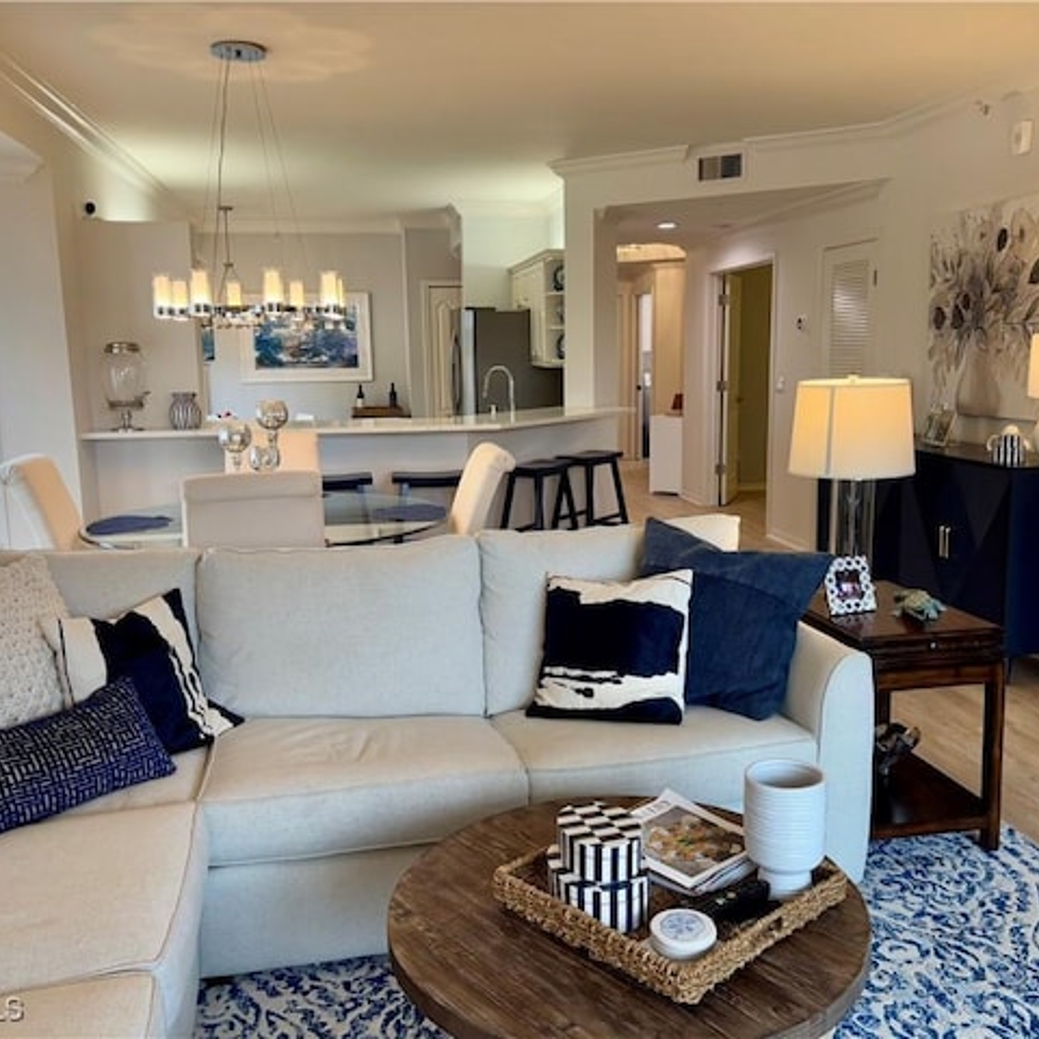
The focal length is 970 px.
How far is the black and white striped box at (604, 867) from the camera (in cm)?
153.6
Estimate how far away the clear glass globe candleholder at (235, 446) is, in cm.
432.0
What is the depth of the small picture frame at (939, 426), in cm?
489.5
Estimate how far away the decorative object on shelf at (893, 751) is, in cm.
283.4
